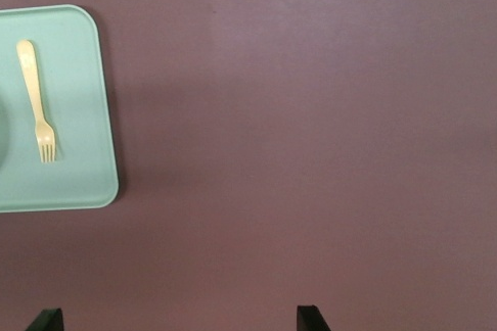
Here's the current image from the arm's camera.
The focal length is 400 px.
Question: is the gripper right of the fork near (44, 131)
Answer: Yep.

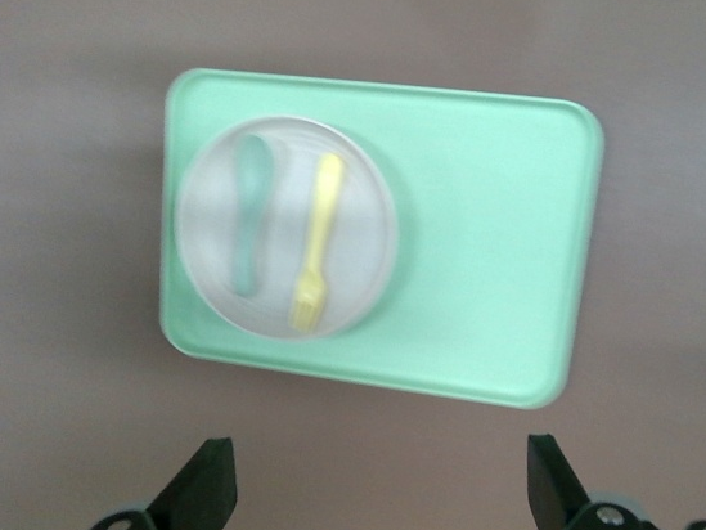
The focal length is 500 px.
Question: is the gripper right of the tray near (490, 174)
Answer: Nope.

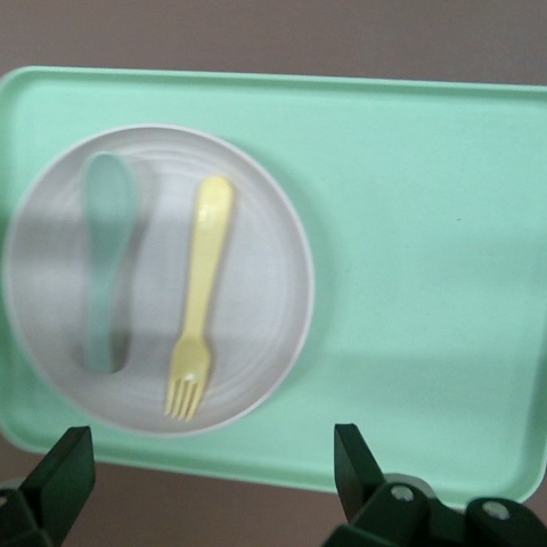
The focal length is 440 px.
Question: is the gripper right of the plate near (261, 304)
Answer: Nope.

